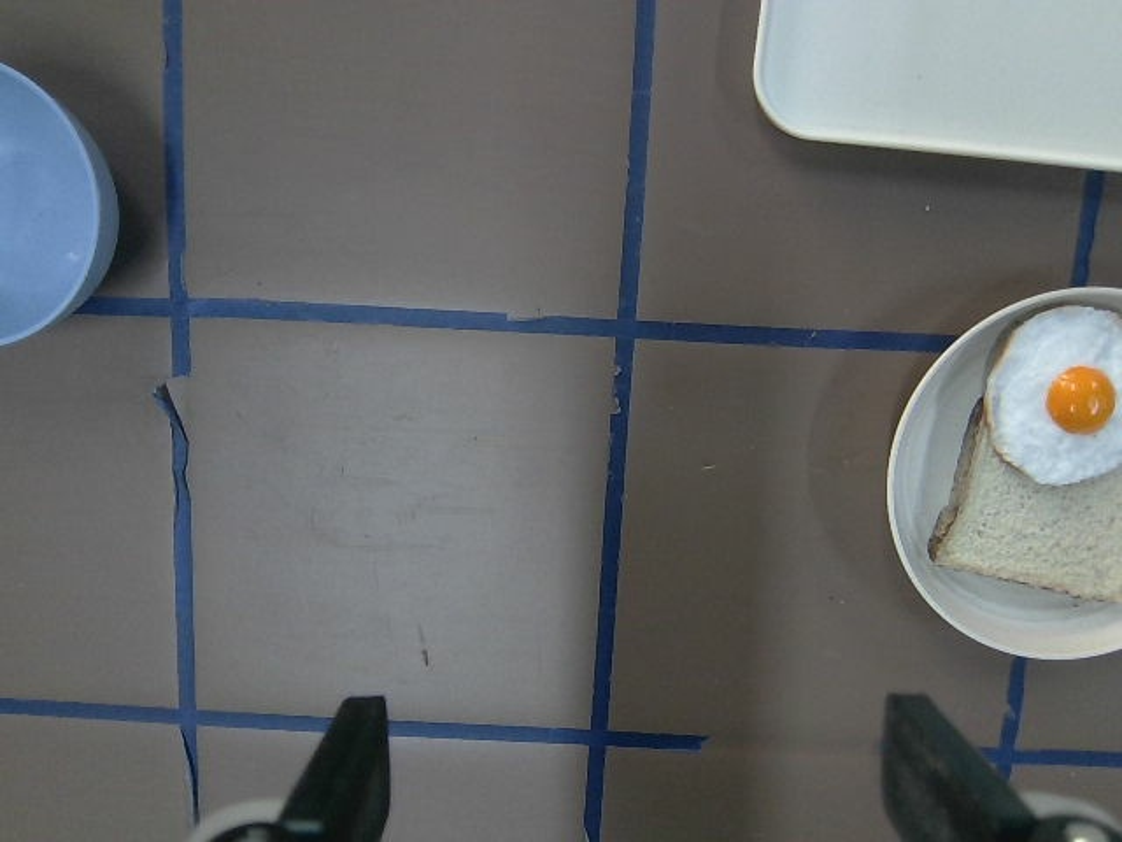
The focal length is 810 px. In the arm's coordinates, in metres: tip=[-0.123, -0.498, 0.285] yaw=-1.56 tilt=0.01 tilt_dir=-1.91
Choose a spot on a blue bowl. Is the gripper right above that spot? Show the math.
Blue bowl: at (56, 183)
Where the gripper would land: (589, 468)
Gap right in the image ≈ -0.271 m
Gap up in the image ≈ 0.156 m
Image right, in the arm's axes = (cos(yaw), sin(yaw)) = (cos(-1.56), sin(-1.56)) = (0.011, -1.000)
Image up, in the arm's axes = (-sin(yaw), cos(yaw)) = (1.000, 0.011)
Move = gap right · image right + gap up · image up = -0.271 · (0.011, -1.000) + 0.156 · (1.000, 0.011) = (0.153, 0.273) m
Target = tip + move = (-0.123, -0.498) + (0.153, 0.273) = (0.030, -0.225) m
Distance to move = √(0.153² + 0.273²) = 0.313 m
Lined up (within 0.02 m)? 0.313 ≥ 0.02, so no
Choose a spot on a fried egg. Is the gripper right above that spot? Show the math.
Fried egg: at (1054, 381)
Where the gripper would land: (589, 468)
Gap right in the image ≈ 0.235 m
Gap up in the image ≈ 0.045 m
Image right, in the arm's axes = (cos(yaw), sin(yaw)) = (cos(-1.56), sin(-1.56)) = (0.011, -1.000)
Image up, in the arm's axes = (-sin(yaw), cos(yaw)) = (1.000, 0.011)
Move = gap right · image right + gap up · image up = 0.235 · (0.011, -1.000) + 0.045 · (1.000, 0.011) = (0.048, -0.235) m
Target = tip + move = (-0.123, -0.498) + (0.048, -0.235) = (-0.075, -0.733) m
Distance to move = √(0.048² + (-0.235)²) = 0.240 m
Lined up (within 0.02 m)? 0.240 ≥ 0.02, so no
